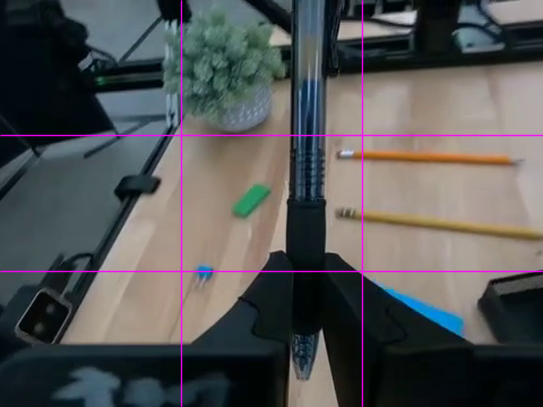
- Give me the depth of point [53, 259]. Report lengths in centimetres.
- 166.6 centimeters
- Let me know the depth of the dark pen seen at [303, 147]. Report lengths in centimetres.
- 10.0 centimeters
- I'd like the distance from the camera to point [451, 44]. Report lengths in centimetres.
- 49.9 centimeters
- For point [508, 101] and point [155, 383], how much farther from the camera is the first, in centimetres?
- 40.8 centimeters
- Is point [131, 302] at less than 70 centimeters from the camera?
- yes
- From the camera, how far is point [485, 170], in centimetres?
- 38.1 centimeters
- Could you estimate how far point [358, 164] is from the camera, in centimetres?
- 42.3 centimeters
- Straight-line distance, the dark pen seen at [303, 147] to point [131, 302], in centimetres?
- 32.1 centimeters
